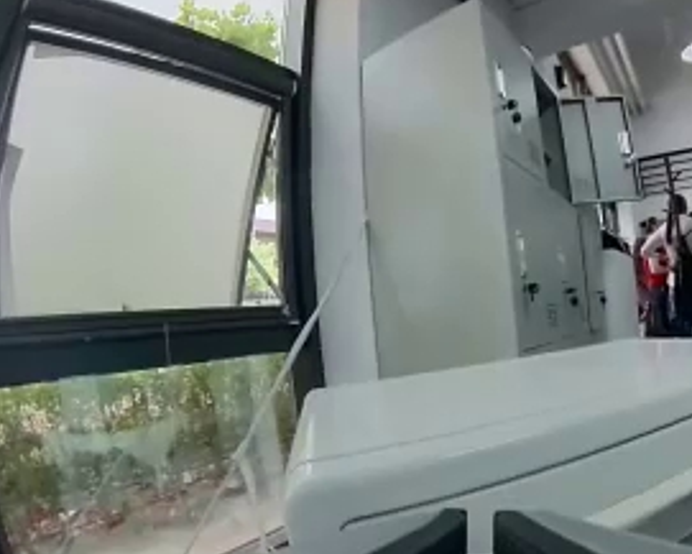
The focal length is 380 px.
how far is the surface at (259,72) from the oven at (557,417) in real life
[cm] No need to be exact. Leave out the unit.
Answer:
140
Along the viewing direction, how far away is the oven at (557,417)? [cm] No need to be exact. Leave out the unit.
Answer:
15
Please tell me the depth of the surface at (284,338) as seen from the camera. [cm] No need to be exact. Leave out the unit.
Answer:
119
